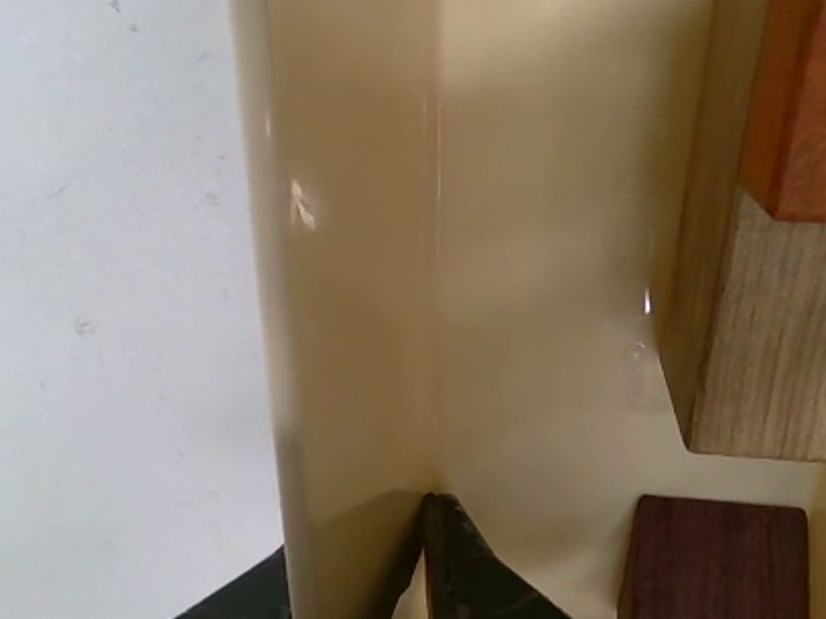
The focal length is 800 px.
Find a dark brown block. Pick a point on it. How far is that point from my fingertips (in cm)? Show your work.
Where the fingertips would meet: at (388, 508), depth ≈ 14.9 cm
Dark brown block: at (713, 567), depth ≈ 14.7 cm
Ahead = object depth - fingertip depth = 14.7 - 14.9 = -0.2 cm
Right of the fingertips ≈ 6.0 cm
Down from the fingertips ≈ 1.1 cm
Distance = √(ahead² + right² + down²) = √((-0.2)² + 6.0² + 1.1²) = 6.1 cm
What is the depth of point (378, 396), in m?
0.117
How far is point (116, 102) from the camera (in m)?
0.168
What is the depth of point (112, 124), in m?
0.171
